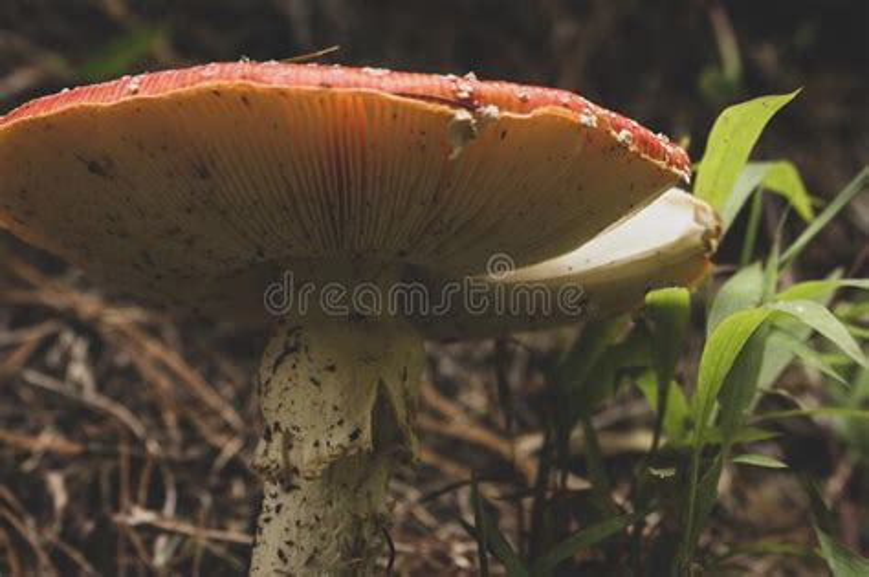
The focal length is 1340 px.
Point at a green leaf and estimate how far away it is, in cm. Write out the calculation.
Position in the image: (732, 407)
Opposite edges: (681, 566), (743, 310)
Size in pixels = √((743 - 681)² + (566 - 310)²) = 263 px
True size ≈ 5.2 cm
Distance from the camera = focal length · true size / size in pixels = 1340 · 5.2 / 263 = 26.5 cm
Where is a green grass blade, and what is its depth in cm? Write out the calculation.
Position in the image: (734, 145)
Opposite edges: (701, 196), (769, 96)
Size in pixels = √((769 - 701)² + (196 - 96)²) = 121 px
True size ≈ 2.6 cm
Distance from the camera = focal length · true size / size in pixels = 1340 · 2.6 / 121 = 28.8 cm
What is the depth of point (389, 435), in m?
0.28
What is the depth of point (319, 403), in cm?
27.4
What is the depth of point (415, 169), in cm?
24.1
